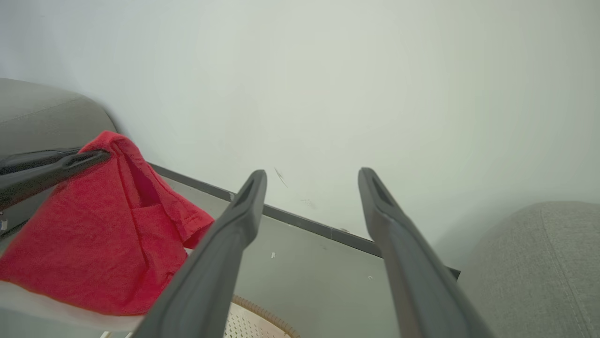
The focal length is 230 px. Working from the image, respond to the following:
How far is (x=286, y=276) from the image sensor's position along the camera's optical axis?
1.862ft

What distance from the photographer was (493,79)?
297 millimetres

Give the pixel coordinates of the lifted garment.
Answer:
(103, 234)

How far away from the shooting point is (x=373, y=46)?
0.345 metres

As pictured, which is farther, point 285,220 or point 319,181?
point 285,220

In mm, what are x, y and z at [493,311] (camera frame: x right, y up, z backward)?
(239, -179, -278)

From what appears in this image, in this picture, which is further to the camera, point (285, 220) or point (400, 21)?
point (285, 220)

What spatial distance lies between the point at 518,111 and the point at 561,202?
156 millimetres

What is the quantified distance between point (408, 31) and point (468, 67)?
0.093 meters

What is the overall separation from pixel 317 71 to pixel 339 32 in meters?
0.069

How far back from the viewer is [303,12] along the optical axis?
1.178ft

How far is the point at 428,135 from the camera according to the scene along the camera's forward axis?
1.220 feet

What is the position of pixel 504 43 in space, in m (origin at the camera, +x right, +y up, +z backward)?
(0.249, 0.153, -0.274)

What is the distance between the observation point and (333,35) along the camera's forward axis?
0.362 metres

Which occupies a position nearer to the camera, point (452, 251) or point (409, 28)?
point (409, 28)

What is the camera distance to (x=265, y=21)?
1.267 ft

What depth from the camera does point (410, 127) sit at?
14.91 inches

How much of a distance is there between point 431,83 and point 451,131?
0.264ft
